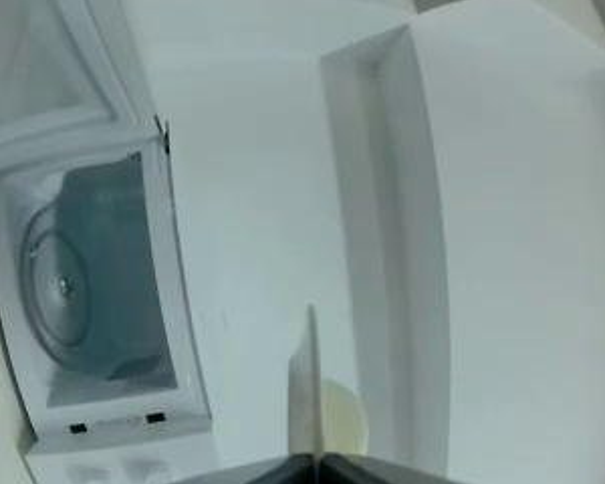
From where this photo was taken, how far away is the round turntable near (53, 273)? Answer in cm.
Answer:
36.8 cm
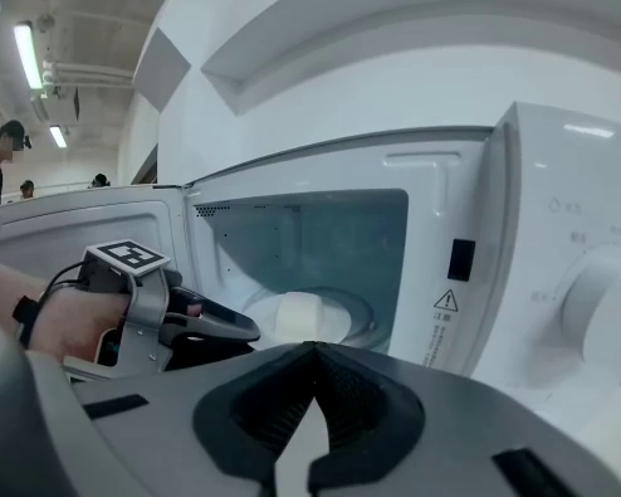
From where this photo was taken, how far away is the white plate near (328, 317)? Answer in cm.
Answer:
24.5 cm
